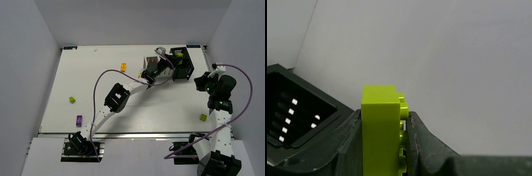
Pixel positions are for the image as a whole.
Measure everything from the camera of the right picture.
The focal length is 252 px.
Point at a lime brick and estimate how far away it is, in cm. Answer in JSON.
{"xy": [379, 155], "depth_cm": 13.1}
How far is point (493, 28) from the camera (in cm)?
40.9
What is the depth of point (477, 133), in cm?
45.2
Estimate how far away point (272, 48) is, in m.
0.472
